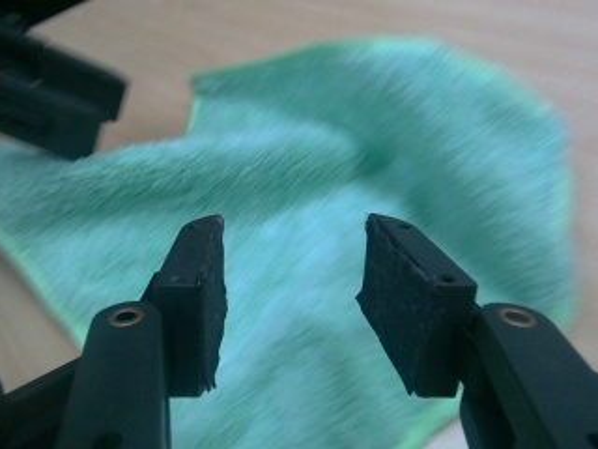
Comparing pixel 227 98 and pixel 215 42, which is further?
pixel 215 42

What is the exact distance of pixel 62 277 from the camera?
18.5 cm

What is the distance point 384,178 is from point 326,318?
0.077 m

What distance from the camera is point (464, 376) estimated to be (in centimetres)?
7.3

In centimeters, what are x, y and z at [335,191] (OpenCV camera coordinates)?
(1.7, -1.6, 20.4)

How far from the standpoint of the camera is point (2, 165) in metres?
0.183

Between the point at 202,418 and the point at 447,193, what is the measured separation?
0.142 m

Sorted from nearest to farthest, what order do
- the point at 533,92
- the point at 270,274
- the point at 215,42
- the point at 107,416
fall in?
the point at 107,416 → the point at 270,274 → the point at 533,92 → the point at 215,42

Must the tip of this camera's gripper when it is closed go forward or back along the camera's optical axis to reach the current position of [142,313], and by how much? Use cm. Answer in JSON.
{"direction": "back", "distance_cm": 4.8}

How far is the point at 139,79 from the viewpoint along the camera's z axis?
1.064ft

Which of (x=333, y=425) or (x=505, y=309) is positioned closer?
(x=505, y=309)

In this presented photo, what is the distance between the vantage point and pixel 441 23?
32.4 centimetres

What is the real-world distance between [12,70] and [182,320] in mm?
189

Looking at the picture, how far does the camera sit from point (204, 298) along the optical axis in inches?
2.75

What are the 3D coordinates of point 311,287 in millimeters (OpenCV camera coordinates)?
(5, 27, 180)

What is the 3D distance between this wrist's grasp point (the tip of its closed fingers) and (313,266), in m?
0.074

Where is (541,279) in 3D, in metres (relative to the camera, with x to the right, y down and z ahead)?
(0.098, 0.022, 0.175)

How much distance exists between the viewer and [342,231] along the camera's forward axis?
19.3 centimetres

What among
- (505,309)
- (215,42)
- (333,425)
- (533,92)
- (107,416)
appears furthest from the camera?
(215,42)

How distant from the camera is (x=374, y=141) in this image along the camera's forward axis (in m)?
0.207

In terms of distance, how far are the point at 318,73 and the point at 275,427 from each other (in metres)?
0.171

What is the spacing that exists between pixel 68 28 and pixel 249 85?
0.309 m

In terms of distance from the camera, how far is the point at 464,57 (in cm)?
29.0

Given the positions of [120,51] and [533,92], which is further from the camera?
[120,51]

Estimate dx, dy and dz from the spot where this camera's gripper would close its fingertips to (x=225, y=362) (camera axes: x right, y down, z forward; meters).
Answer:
(-0.029, 0.050, 0.052)

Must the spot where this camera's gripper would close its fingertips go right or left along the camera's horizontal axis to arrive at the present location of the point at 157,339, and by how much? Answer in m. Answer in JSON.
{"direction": "left", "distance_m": 0.019}

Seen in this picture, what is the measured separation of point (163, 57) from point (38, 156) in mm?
198
